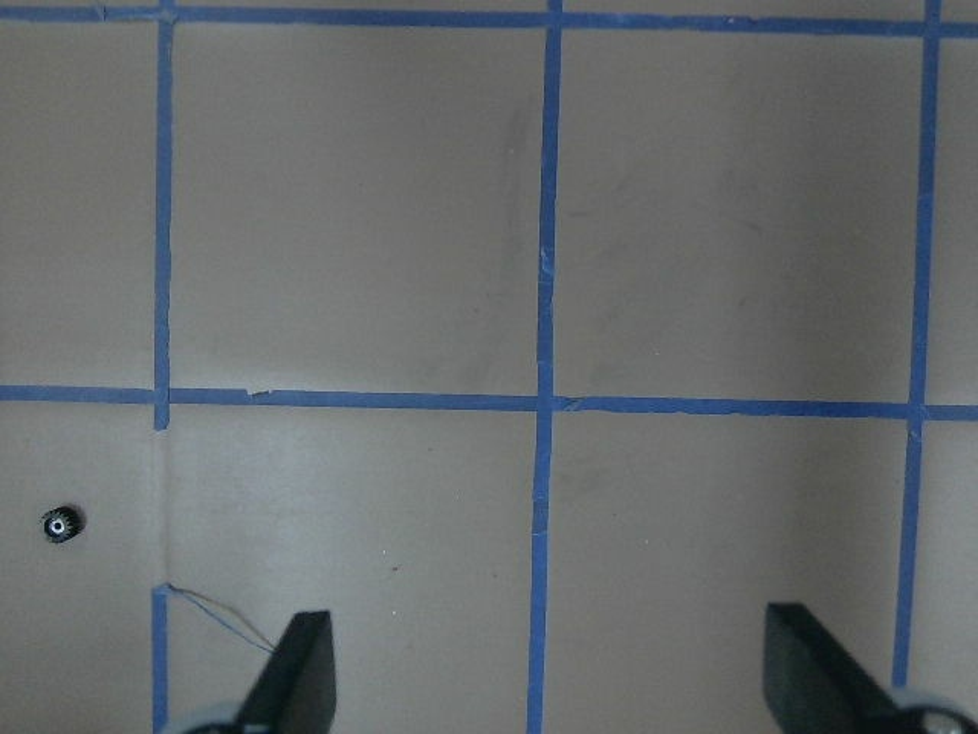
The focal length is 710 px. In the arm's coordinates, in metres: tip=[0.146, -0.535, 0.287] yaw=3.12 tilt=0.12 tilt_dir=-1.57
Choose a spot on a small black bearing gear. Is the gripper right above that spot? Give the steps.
Small black bearing gear: at (63, 523)
Where the gripper would land: (515, 461)
Error right in the picture ≈ -0.289 m
Error up in the picture ≈ -0.031 m
Picture right, in the arm's axes = (cos(yaw), sin(yaw)) = (cos(3.12), sin(3.12)) = (-1.000, 0.022)
Picture up, in the arm's axes = (-sin(yaw), cos(yaw)) = (-0.022, -1.000)
Move = error right * picture right + error up * picture up = -0.289 * (-1.000, 0.022) + (-0.031) * (-0.022, -1.000) = (0.290, 0.025) m
Goal = tip + move = (0.146, -0.535) + (0.290, 0.025) = (0.436, -0.510) m
Length of the move = sqrt(0.290^2 + 0.025^2) = 0.291 m
Lined up (within 0.02 m)? 0.291 >= 0.02, so no
